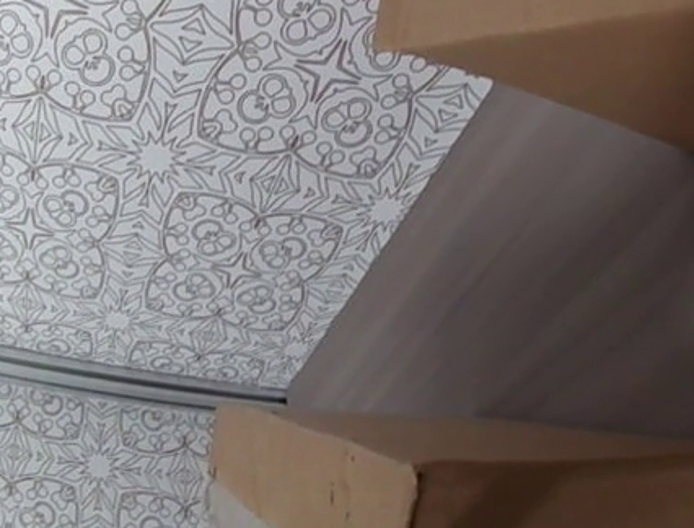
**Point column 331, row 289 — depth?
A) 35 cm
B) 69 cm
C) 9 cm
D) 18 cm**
B

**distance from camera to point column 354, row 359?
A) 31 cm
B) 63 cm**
B

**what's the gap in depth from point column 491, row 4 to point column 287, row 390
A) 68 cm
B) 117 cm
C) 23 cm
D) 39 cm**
A

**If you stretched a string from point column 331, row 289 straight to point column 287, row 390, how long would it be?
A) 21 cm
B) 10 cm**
A

